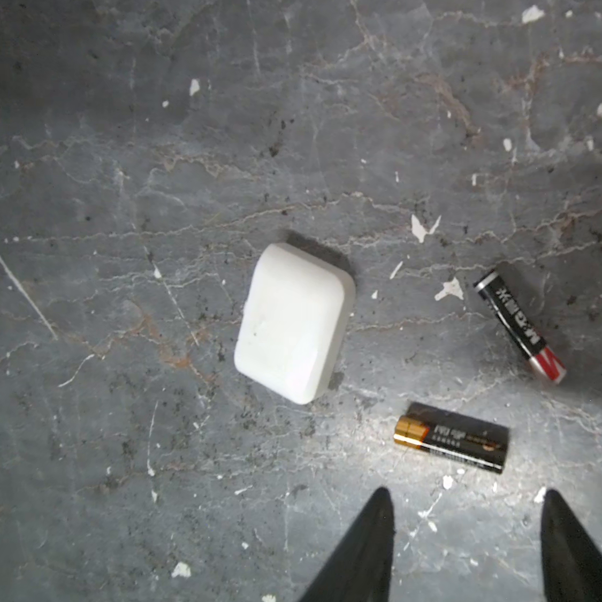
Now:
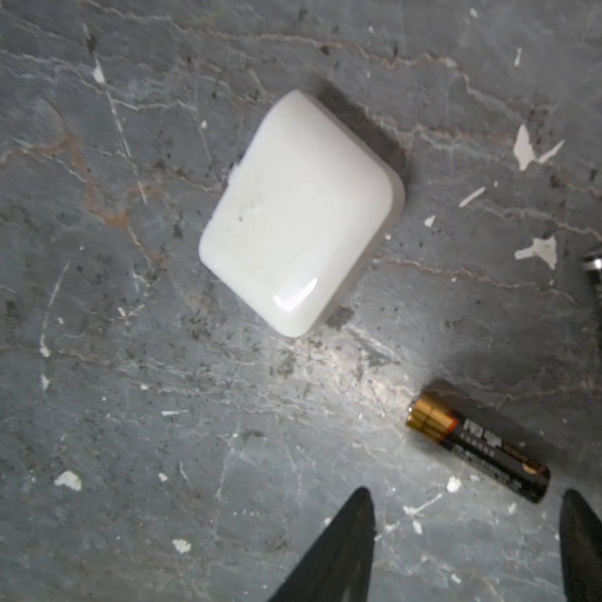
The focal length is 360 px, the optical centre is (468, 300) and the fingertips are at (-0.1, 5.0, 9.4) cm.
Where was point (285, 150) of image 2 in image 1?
[271, 281]
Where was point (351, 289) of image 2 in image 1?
[338, 358]
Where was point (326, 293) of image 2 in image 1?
[319, 367]
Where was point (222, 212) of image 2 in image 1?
[243, 333]
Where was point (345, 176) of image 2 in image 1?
[311, 285]
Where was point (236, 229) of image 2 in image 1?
[253, 342]
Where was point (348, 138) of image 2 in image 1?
[307, 261]
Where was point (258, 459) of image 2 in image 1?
[307, 507]
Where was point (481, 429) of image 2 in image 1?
[449, 429]
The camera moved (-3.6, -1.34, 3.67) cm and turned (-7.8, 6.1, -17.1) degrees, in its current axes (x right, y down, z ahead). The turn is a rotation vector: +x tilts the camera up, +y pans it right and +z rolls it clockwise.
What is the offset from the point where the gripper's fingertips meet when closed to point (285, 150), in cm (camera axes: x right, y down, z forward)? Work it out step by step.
In image 1: (271, 281)
Lens distortion: small
Corrected for the turn = (271, 281) rotated by (7.8, -6.1, 17.1) degrees = (235, 160)
Parallax in x = 235 - 285 = -50 px
Pixels from centre = 235 - 468 = -233 px
Depth = (focal length × move right - pixels from centre × move ahead) / parallax = (360 × (-3.6) - (-233) × 3.67) / (-50) = (-1296 - (-855.11)) / (-50) = -440.89 / (-50) = 8.8 cm
Right of the camera ≈ -4.4 cm
Down from the camera ≈ -3.5 cm
Offset = (right, down, depth) - fingertips = (-4.4, -3.5, 8.8) - (-0.1, 5.0, 9.4) = (-4.3, -8.5, -0.6) cm
If I closed now, would that point be between the fingertips? no
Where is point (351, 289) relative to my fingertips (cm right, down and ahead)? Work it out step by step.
In image 1: (338, 358)
Lens distortion: small
Corrected for the turn = (338, 358) rotated by (7.8, -6.1, 17.1) degrees = (289, 263)
Parallax in x = 289 - 351 = -62 px
Pixels from centre = 289 - 468 = -179 px
Depth = (focal length × move right - pixels from centre × move ahead) / parallax = (360 × (-3.6) - (-179) × 3.67) / (-62) = (-1296 - (-656.93)) / (-62) = -639.07 / (-62) = 10.3 cm
Right of the camera = (x - centre x) × depth / focal length = (351 - 468) × 10.3 / 360 = -3.3 cm
Down from the camera = (y - centre y) × depth / focal length = (289 - 300) × 10.3 / 360 = -0.3 cm
Offset = (right, down, depth) - fingertips = (-3.3, -0.3, 10.3) - (-0.1, 5.0, 9.4) = (-3.2, -5.3, 0.9) cm
If I closed now, would that point be between the fingertips? no
